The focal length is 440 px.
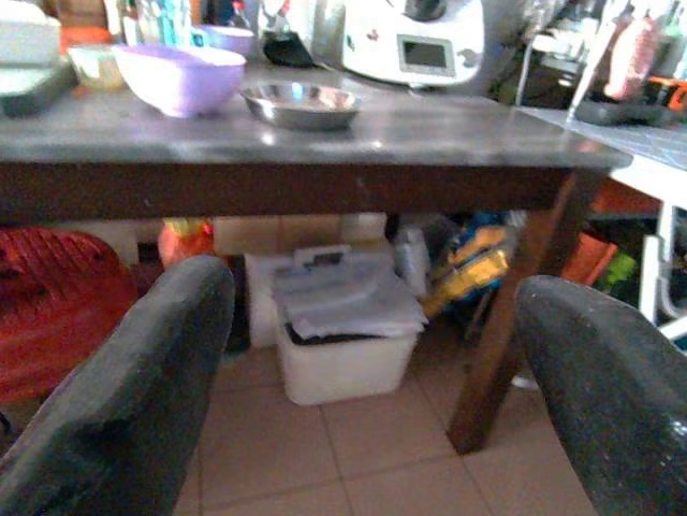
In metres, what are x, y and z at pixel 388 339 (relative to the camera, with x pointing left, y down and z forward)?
(-0.093, 0.197, 1.024)

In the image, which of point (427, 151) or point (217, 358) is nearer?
point (217, 358)

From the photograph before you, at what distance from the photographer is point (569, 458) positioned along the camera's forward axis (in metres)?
0.080

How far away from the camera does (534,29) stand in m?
1.033

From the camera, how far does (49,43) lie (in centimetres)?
56.3

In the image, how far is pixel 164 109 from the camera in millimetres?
513

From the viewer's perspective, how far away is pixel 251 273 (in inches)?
42.06

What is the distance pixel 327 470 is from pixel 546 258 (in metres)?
0.624

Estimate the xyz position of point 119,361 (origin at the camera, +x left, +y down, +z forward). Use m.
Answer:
(0.033, 0.015, 0.062)

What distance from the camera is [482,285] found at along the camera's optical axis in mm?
1047

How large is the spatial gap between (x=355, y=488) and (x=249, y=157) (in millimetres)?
741

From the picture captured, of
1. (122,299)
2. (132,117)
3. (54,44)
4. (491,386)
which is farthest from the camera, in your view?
(491,386)

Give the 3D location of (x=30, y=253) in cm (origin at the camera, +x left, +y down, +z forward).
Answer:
(50.8, -0.4, 68.4)

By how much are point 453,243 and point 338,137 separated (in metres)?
0.665

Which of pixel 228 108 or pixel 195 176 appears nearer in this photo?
pixel 195 176

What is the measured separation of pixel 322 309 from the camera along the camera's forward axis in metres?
0.969

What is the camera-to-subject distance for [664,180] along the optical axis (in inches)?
23.01

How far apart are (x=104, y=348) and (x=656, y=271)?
0.962 meters

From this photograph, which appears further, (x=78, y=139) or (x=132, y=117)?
(x=132, y=117)

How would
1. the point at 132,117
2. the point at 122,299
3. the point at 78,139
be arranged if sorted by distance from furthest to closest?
1. the point at 122,299
2. the point at 132,117
3. the point at 78,139

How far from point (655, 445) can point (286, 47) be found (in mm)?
1042

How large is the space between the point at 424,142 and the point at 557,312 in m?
0.488

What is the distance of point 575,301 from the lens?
0.082 m
